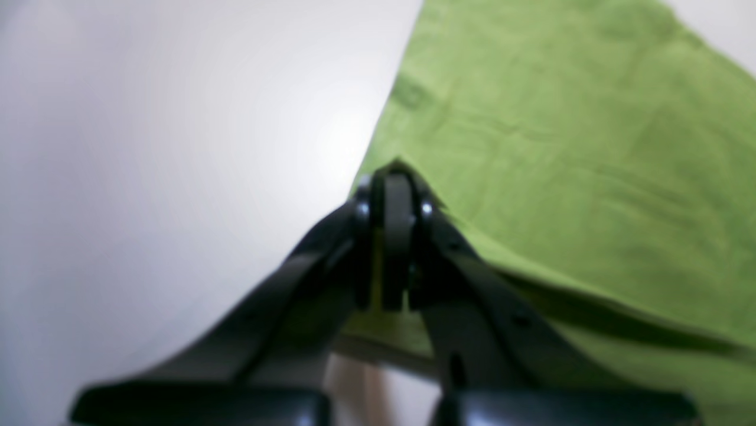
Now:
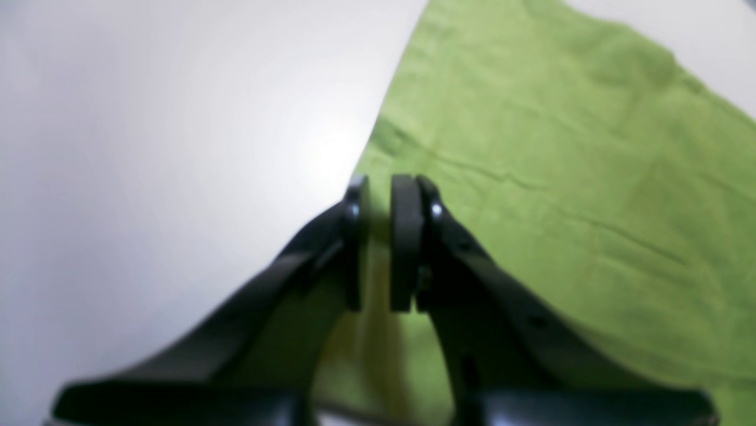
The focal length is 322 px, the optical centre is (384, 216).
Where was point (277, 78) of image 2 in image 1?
[302, 41]
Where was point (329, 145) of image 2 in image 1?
[351, 99]
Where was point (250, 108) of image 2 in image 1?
[279, 67]
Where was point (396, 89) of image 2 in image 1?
[411, 49]
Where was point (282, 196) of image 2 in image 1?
[310, 143]
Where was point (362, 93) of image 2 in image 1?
[380, 53]
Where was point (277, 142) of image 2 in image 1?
[304, 97]
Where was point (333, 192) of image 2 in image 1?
[356, 140]
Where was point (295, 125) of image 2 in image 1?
[320, 82]
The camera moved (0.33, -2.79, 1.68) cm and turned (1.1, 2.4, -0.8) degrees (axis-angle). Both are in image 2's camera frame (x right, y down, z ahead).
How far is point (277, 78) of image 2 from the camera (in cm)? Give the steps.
In image 1: (302, 41)
Lens distortion: small
With the camera's turn undone = (302, 41) rotated by (-1.1, -2.4, 0.8) degrees = (291, 46)
Parallax in y = 46 − 78 = -32 px
Pixels from centre = 46 − 216 = -170 px
Depth = (focal length × move down − pixels from centre × move ahead) ÷ parallax = (322 × (-2.79) − (-170) × 1.68) ÷ (-32) = (-898.38 − (-285.6)) ÷ (-32) = -612.78 ÷ (-32) = 19.1 cm
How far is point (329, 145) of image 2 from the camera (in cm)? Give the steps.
In image 1: (351, 99)
Lens distortion: small
With the camera's turn undone = (351, 99) rotated by (-1.1, -2.4, 0.8) degrees = (339, 105)
Parallax in y = 105 − 145 = -40 px
Pixels from centre = 105 − 216 = -111 px
Depth = (focal length × move down − pixels from centre × move ahead) ÷ parallax = (322 × (-2.79) − (-111) × 1.68) ÷ (-40) = (-898.38 − (-186.48)) ÷ (-40) = -711.9 ÷ (-40) = 17.8 cm
